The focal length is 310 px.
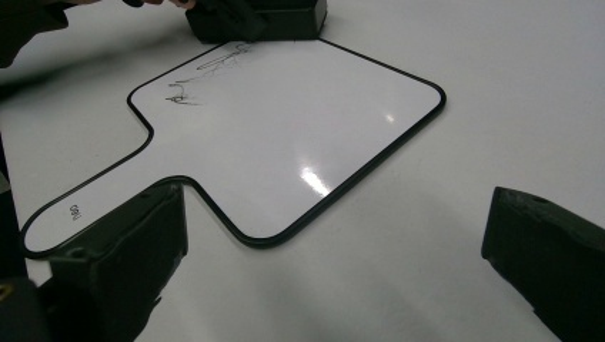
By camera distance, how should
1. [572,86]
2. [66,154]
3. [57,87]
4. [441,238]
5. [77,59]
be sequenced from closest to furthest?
[441,238], [572,86], [66,154], [57,87], [77,59]

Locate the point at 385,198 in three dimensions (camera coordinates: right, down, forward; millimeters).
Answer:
(44, 15, 162)

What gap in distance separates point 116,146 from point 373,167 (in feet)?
0.599

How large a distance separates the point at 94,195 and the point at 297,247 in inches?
5.27

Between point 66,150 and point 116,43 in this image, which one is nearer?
point 66,150

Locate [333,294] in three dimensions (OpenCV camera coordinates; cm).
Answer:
(1.4, 5.4, 13.5)

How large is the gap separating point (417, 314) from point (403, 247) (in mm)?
30

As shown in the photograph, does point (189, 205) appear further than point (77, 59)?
No

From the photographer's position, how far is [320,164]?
0.180m

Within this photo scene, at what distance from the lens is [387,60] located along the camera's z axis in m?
0.243

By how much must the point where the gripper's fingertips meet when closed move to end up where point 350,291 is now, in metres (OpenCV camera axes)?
(0.012, 0.046, 0.022)

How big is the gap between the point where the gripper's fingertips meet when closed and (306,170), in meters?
0.067

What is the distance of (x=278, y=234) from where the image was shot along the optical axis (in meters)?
0.155

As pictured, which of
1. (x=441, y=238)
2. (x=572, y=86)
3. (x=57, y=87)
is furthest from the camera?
(x=57, y=87)

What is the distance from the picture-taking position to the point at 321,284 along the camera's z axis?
138 millimetres

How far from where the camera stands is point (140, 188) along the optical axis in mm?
189

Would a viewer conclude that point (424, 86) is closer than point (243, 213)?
No

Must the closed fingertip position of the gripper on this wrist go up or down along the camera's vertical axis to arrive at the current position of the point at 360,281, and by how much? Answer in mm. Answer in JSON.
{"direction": "down", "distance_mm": 42}

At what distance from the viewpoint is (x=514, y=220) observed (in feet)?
0.244

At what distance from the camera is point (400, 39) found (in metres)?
0.260

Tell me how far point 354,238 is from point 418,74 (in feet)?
0.461

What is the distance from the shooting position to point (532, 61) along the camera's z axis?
0.215 meters

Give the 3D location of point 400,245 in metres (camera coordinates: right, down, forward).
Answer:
(0.046, 0.035, 0.145)

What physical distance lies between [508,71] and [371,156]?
0.123m

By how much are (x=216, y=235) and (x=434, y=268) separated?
0.351ft

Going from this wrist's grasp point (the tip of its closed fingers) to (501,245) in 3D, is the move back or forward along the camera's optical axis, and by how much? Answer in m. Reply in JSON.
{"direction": "back", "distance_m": 0.033}

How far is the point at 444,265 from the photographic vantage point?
13.6 cm
